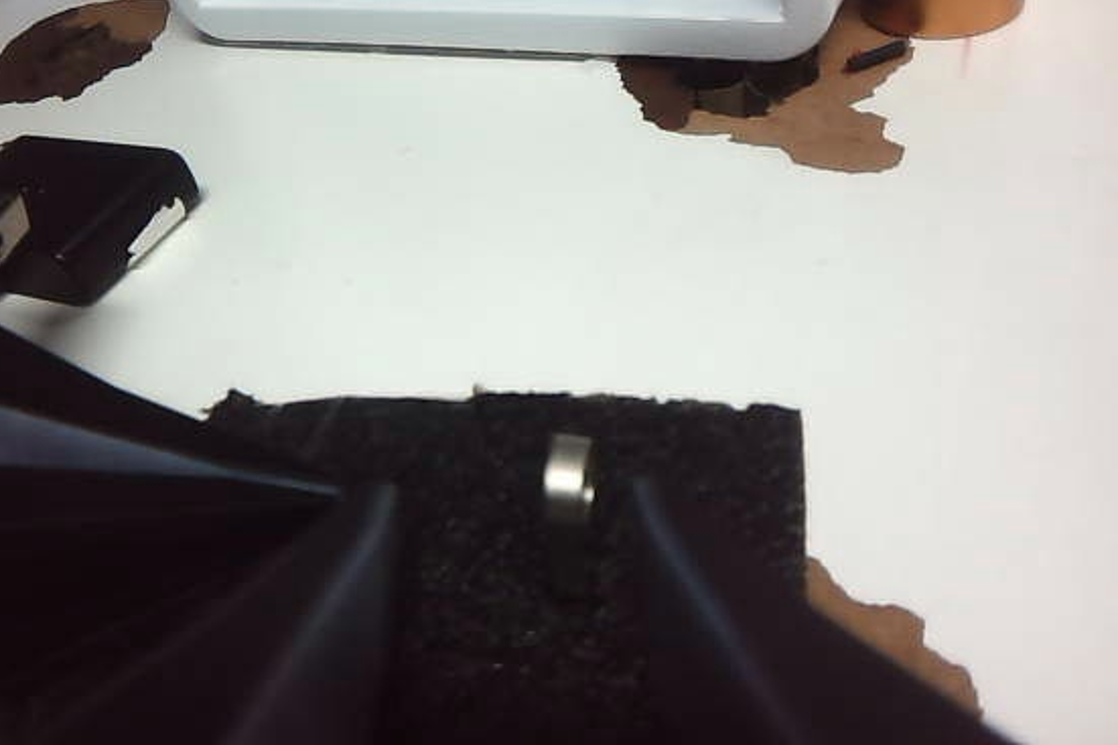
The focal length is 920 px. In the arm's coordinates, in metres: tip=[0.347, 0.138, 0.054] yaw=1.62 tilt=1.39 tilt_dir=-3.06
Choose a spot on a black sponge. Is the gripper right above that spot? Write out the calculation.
Black sponge: at (508, 563)
Spot straight below the gripper: (461, 719)
Offset right in the image: about 0.005 m
Offset up in the image: about 0.021 m
Image right, in the arm's axes = (cos(yaw), sin(yaw)) = (cos(1.62), sin(1.62)) = (-0.049, 0.999)
Image up, in the arm's axes = (-sin(yaw), cos(yaw)) = (-0.999, -0.049)
Move = offset right * image right + offset up * image up = 0.005 * (-0.049, 0.999) + 0.021 * (-0.999, -0.049) = (-0.021, 0.004) m
Goal = tip + move = (0.347, 0.138) + (-0.021, 0.004) = (0.326, 0.142) m
Distance to move = sqrt((-0.021)^2 + 0.004^2) = 0.021 m
Lined up (within 0.02 m)? 0.021 >= 0.02, so no
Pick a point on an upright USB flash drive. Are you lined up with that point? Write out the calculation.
Upright USB flash drive: at (569, 478)
Spot straight below the gripper: (461, 719)
Offset right in the image: about 0.016 m
Offset up in the image: about 0.021 m
Image right, in the arm's axes = (cos(yaw), sin(yaw)) = (cos(1.62), sin(1.62)) = (-0.049, 0.999)
Image up, in the arm's axes = (-sin(yaw), cos(yaw)) = (-0.999, -0.049)
Move = offset right * image right + offset up * image up = 0.016 * (-0.049, 0.999) + 0.021 * (-0.999, -0.049) = (-0.022, 0.015) m
Goal = tip + move = (0.347, 0.138) + (-0.022, 0.015) = (0.325, 0.153) m
Distance to move = sqrt((-0.022)^2 + 0.015^2) = 0.027 m
Lined up (within 0.02 m)? 0.027 >= 0.02, so no
